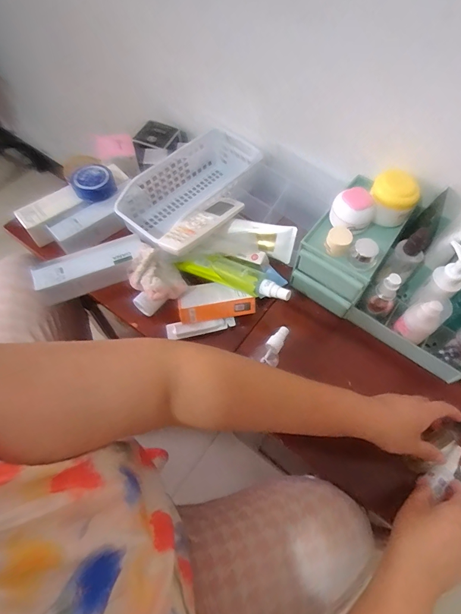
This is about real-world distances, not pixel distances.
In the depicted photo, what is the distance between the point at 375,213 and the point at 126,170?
45.8 cm

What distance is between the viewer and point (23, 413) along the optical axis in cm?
24.7

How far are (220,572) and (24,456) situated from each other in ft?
0.979

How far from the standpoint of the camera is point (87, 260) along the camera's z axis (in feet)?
1.793

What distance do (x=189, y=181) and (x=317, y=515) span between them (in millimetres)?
577

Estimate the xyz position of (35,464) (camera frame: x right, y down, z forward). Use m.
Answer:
(-0.128, 0.103, 0.251)

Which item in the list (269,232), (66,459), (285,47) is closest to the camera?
(66,459)

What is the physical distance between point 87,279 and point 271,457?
0.534 meters

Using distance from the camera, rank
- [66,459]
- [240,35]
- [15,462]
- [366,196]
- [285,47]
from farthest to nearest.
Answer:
[285,47] > [240,35] > [366,196] > [66,459] > [15,462]

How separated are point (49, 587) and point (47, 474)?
0.065 metres

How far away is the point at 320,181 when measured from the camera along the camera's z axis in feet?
2.054

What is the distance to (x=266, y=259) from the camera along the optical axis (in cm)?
54.4

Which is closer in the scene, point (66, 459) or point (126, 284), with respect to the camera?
point (66, 459)

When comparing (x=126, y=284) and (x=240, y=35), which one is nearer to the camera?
(x=126, y=284)

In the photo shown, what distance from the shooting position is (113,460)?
0.336 metres

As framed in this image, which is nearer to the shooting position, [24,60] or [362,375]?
[362,375]

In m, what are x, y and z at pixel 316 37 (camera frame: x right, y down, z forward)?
(0.199, -0.623, 0.771)

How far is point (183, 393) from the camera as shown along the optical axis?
35.5cm

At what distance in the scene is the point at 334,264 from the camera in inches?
18.78

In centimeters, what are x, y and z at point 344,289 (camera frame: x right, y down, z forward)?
(17.5, -2.9, 53.2)

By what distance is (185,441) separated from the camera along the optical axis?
3.032ft

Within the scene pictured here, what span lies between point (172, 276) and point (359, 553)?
0.419 m

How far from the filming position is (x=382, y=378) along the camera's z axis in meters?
0.570
